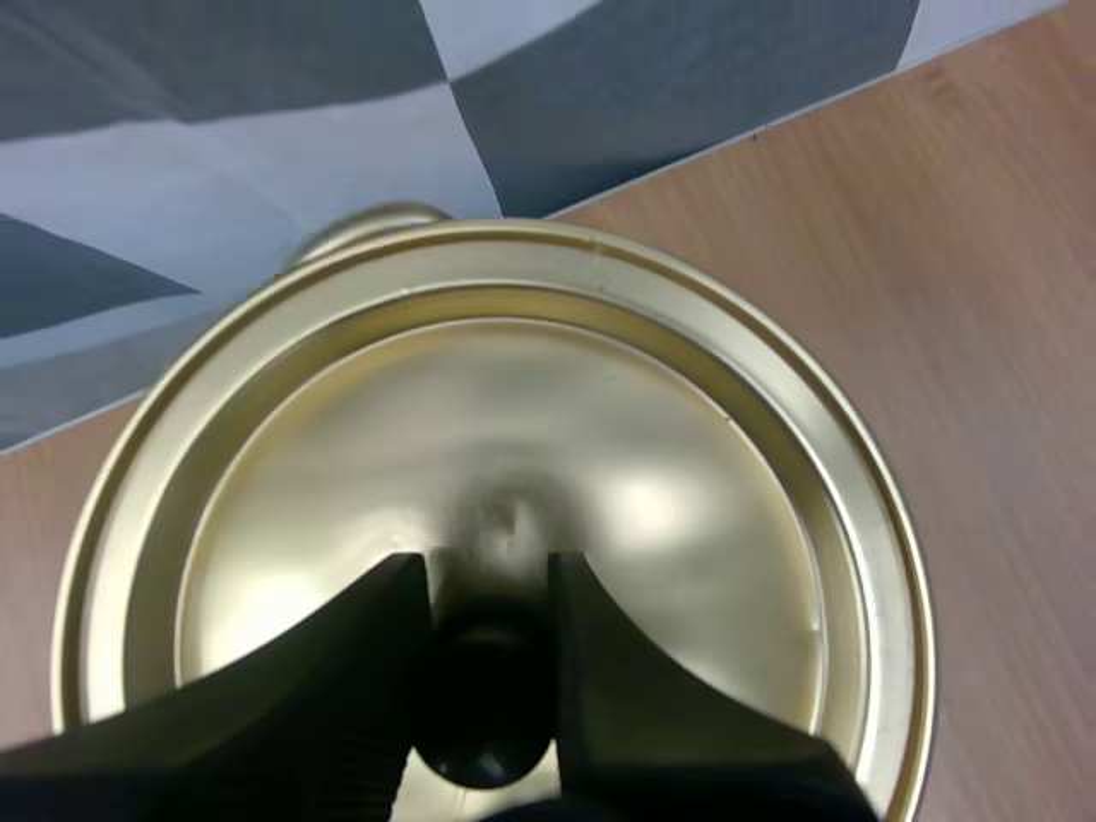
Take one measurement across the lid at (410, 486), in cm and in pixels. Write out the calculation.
Physical size: about 16.9 cm
Opposite edges: (112, 455), (913, 540)
Size in pixels = sqrt((913 - 112)^2 + (540 - 455)^2) = 805 px
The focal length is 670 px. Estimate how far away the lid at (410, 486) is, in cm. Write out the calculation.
Distance = focal length * physical size / size in pixels = 670 * 16.9 / 805 = 14.1 cm
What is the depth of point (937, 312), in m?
0.244
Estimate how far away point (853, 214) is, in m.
0.248
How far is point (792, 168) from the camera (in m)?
0.251
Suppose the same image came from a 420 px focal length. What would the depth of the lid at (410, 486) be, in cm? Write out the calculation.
Distance = focal length * physical size / size in pixels = 420 * 16.9 / 805 = 8.8 cm
